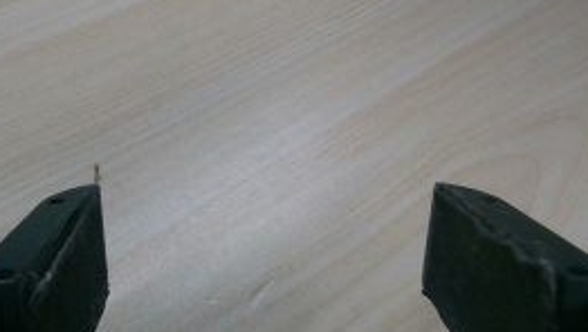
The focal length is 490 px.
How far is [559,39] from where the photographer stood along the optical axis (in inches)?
8.44

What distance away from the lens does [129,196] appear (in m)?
0.134

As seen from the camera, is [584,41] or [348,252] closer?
[348,252]

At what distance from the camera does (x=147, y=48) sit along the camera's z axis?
0.163 meters

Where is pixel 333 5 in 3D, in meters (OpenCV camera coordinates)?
(0.015, -0.062, 0.195)

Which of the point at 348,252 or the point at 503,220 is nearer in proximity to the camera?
the point at 503,220

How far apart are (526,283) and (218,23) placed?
5.43 inches

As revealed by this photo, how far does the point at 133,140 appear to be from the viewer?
14.3 cm

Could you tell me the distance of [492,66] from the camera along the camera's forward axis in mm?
197

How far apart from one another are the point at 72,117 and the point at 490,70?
15.2 centimetres

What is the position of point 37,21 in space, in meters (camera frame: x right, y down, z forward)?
(-0.088, -0.050, 0.158)

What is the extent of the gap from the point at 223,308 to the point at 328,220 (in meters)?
0.041

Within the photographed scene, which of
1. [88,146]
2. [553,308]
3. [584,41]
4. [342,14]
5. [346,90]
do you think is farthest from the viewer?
[584,41]

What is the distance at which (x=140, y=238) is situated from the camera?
0.128 metres

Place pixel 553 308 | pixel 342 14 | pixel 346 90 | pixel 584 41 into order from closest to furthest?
pixel 553 308 → pixel 346 90 → pixel 342 14 → pixel 584 41

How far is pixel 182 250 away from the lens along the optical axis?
0.129m

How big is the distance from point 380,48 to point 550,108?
0.066 m

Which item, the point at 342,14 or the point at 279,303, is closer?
the point at 279,303

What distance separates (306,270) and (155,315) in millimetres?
42

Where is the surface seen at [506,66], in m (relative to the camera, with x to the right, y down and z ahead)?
(0.080, -0.038, 0.199)

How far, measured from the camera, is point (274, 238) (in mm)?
138

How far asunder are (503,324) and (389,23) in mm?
143

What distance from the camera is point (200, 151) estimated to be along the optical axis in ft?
0.482
